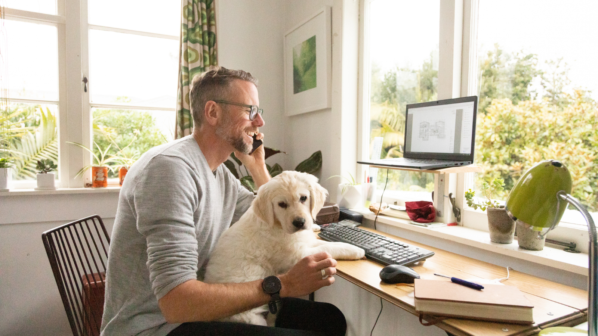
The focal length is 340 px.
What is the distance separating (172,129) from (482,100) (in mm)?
2364

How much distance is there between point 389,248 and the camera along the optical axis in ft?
4.70

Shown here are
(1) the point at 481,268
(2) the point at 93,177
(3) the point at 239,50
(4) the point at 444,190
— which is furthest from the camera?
(3) the point at 239,50

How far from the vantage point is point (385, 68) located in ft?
7.65

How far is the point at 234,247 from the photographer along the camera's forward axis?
4.28ft

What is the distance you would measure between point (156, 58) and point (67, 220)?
1479 millimetres

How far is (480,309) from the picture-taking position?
2.86ft

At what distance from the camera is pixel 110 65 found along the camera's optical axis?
276cm

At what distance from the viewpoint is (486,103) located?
5.55 feet

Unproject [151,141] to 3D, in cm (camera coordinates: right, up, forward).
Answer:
(-125, 22, 288)

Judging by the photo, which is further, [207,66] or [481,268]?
[207,66]

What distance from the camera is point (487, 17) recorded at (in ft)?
5.55

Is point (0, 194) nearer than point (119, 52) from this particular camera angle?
Yes

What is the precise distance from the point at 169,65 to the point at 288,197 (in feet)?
7.18

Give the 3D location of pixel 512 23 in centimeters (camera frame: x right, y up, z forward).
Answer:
(100, 68, 159)

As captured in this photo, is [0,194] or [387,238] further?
[0,194]

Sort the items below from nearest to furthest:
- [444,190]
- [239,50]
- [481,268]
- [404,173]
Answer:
[481,268] → [444,190] → [404,173] → [239,50]

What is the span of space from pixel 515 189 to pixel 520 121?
2.89ft

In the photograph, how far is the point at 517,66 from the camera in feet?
5.13

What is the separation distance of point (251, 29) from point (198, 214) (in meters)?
2.42

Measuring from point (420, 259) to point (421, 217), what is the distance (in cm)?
58

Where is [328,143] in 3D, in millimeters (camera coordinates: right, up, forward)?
(229, 194, 2650)

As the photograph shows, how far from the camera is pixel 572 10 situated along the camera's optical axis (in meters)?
1.37
